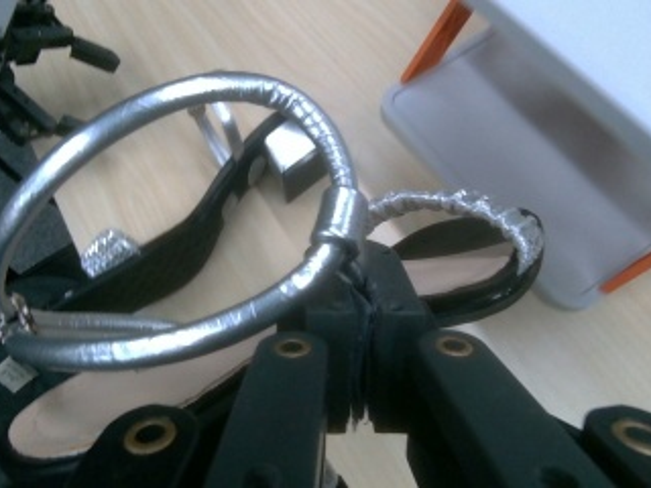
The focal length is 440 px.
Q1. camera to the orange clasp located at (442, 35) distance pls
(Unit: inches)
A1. Approx. 14.4 inches.

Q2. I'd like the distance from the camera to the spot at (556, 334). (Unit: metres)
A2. Approx. 0.334 metres.

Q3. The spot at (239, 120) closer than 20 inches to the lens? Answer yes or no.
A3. Yes.

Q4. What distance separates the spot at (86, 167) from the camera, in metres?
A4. Approx. 0.411 metres.

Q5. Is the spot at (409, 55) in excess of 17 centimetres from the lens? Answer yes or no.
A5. Yes.

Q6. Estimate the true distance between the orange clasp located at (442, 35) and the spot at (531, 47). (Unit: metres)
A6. Approx. 0.172 metres.

